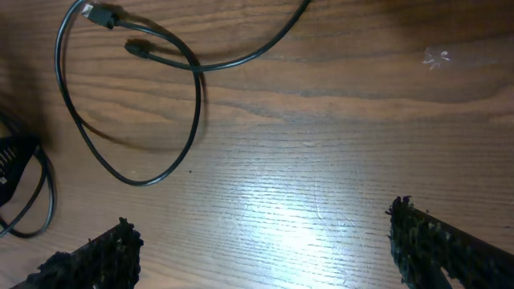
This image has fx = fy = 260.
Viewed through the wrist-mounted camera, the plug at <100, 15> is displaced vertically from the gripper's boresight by 79 mm up.
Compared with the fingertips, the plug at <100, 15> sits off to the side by 138 mm left.
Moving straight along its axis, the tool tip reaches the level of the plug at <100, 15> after 183 mm.
